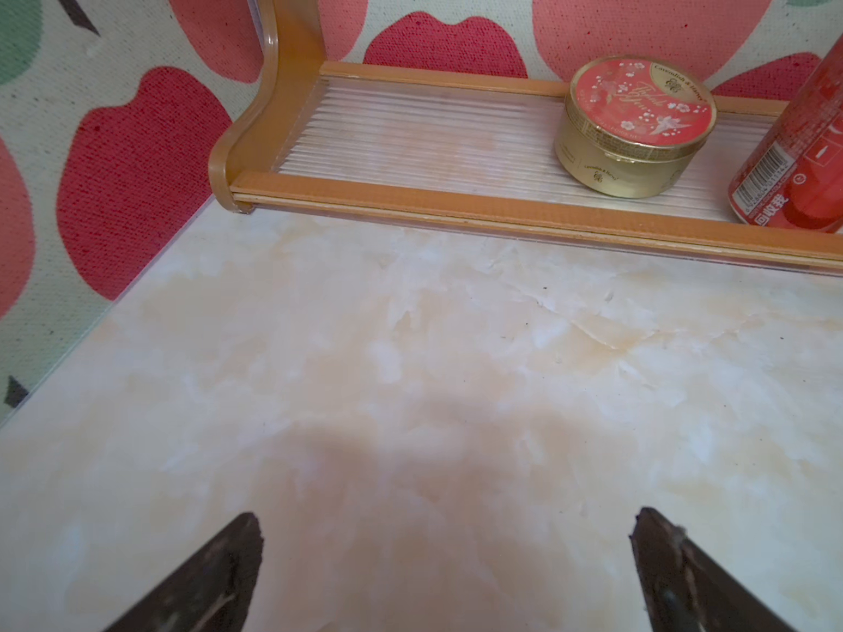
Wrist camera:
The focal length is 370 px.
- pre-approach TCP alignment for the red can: 20 centimeters right and 8 centimeters up
